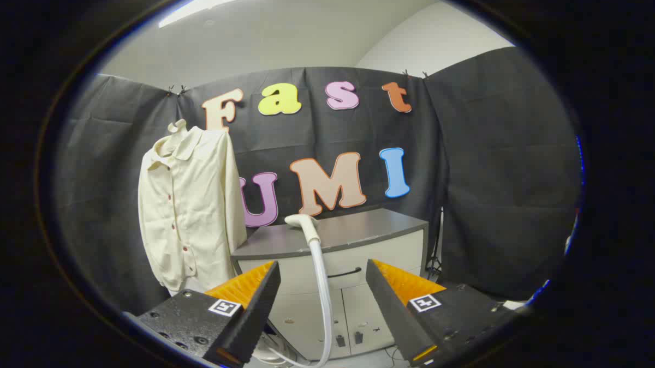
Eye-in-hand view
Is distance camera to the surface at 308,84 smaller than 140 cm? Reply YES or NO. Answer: YES
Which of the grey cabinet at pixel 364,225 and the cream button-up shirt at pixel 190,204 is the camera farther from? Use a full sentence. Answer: Of the grey cabinet at pixel 364,225 and the cream button-up shirt at pixel 190,204, the one sitting further away is the grey cabinet.
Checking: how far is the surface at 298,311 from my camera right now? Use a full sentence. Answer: The surface at 298,311 appears at a camera distance of 34.2 cm.
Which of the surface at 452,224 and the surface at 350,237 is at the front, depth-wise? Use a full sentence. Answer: In this photo, of the surface at 452,224 and the surface at 350,237, the one closer to the camera is the surface at 350,237.
